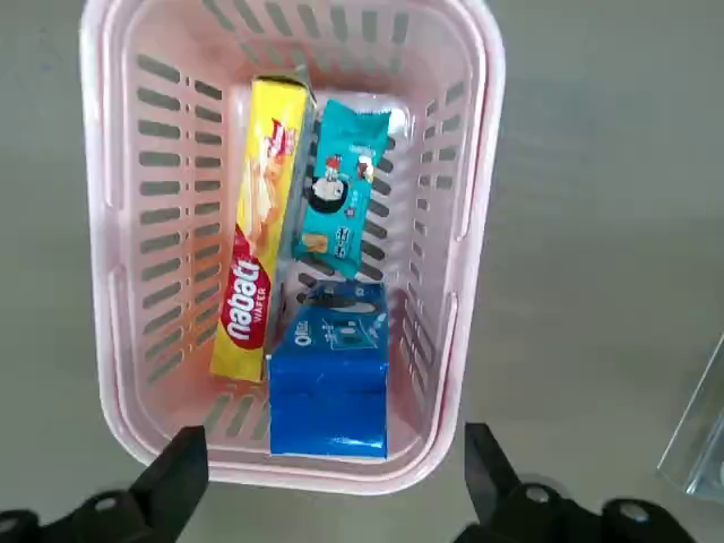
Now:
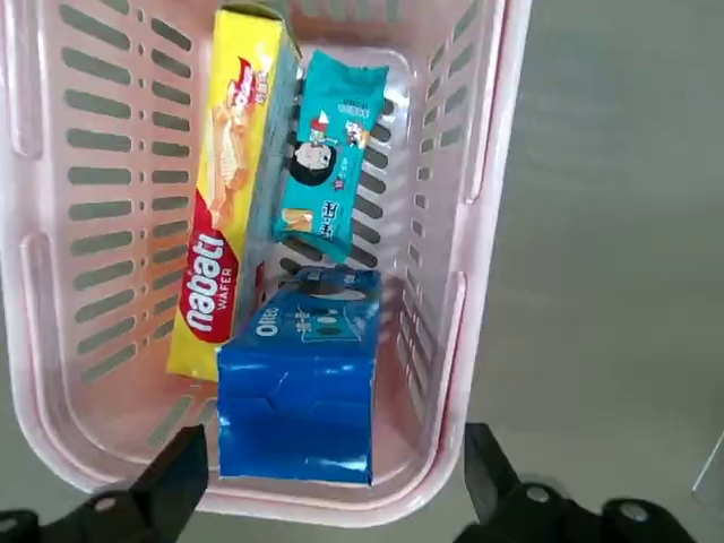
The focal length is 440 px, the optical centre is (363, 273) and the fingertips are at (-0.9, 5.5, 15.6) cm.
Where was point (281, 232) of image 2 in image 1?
[301, 253]
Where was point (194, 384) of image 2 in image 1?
[230, 383]
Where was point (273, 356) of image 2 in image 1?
[310, 362]
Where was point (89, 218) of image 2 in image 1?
[152, 251]
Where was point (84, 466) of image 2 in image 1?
[155, 451]
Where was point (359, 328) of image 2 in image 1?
[374, 337]
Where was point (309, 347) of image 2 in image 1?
[337, 354]
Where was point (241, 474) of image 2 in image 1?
[286, 452]
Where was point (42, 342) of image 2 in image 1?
[121, 351]
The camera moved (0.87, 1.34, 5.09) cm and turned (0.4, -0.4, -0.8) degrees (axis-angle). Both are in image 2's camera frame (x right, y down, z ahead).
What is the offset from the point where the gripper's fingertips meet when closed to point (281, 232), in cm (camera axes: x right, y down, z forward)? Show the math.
In image 1: (301, 253)
Lens distortion: small
Without the rotation = (301, 253) rotated by (-0.4, 0.4, 0.8) degrees = (304, 255)
Disparity in x = 304 - 281 = 23 px
Pixels from centre = 304 - 363 = -59 px
Depth = (focal length * move right - pixels from centre * move ahead) / disparity = (440 * 0.87 - (-59) * 5.09) / 23 = (382.8 - (-300.31)) / 23 = 683.11 / 23 = 29.7 cm
Right of the camera = (x - centre x) * depth / focal length = (281 - 363) * 29.7 / 440 = -5.5 cm
Down from the camera = (y - centre y) * depth / focal length = (232 - 273) * 29.7 / 440 = -2.8 cm
Offset = (right, down, depth) - fingertips = (-5.5, -2.8, 29.7) - (-0.9, 5.5, 15.6) = (-4.6, -8.3, 14.1) cm
Would closing now pinch that exact spot? no
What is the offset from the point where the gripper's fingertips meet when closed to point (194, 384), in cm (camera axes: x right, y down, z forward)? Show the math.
In image 1: (230, 383)
Lens distortion: small
Without the rotation = (230, 383) rotated by (-0.4, 0.4, 0.8) degrees = (232, 384)
Disparity in x = 232 - 194 = 38 px
Pixels from centre = 232 - 363 = -131 px
Depth = (focal length * move right - pixels from centre * move ahead) / disparity = (440 * 0.87 - (-131) * 5.09) / 38 = (382.8 - (-666.79)) / 38 = 1049.59 / 38 = 27.6 cm
Right of the camera = (x - centre x) * depth / focal length = (194 - 363) * 27.6 / 440 = -10.6 cm
Down from the camera = (y - centre y) * depth / focal length = (384 - 273) * 27.6 / 440 = 7.0 cm
Offset = (right, down, depth) - fingertips = (-10.6, 7.0, 27.6) - (-0.9, 5.5, 15.6) = (-9.7, 1.5, 12.0) cm
Would closing now pinch that exact spot? no
